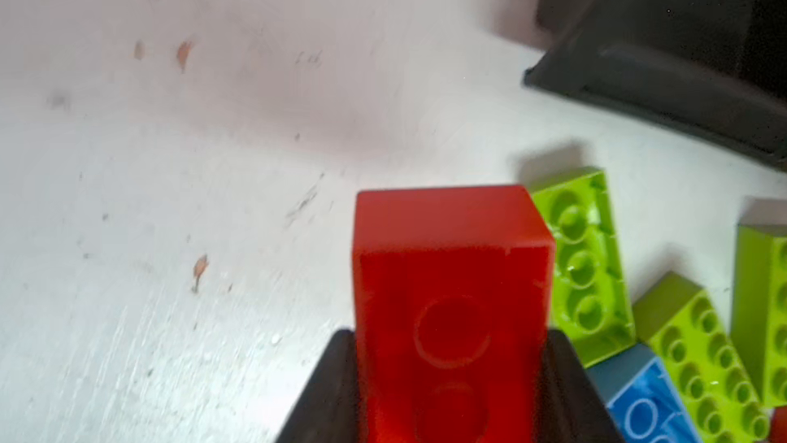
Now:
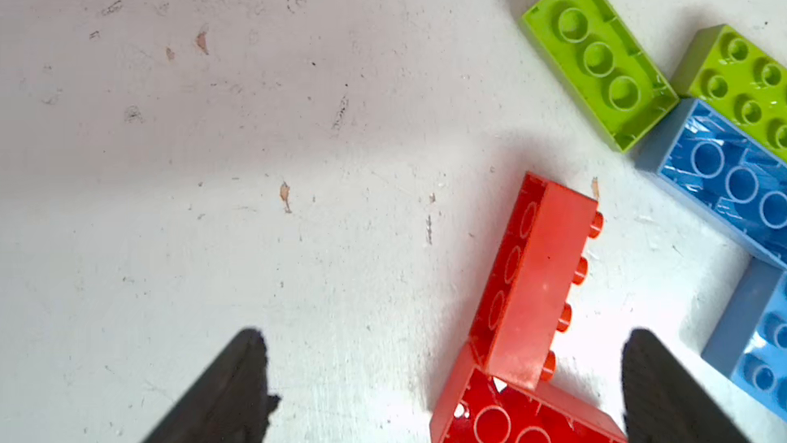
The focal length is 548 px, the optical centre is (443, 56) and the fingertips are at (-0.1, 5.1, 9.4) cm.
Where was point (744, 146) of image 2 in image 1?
[675, 415]
